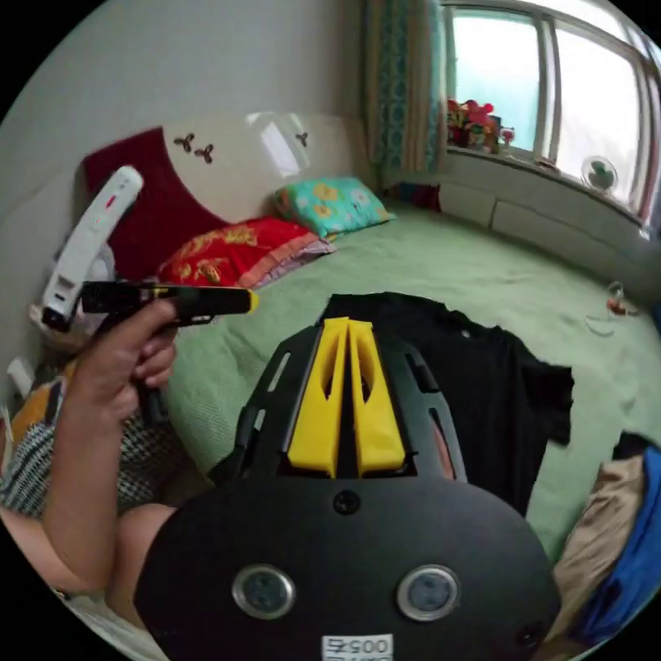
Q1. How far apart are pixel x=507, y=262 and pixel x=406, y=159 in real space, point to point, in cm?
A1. 99.5

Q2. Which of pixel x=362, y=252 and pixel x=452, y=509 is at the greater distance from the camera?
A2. pixel x=362, y=252

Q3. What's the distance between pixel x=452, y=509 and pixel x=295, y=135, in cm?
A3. 146.6

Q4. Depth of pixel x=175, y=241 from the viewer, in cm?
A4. 77.5

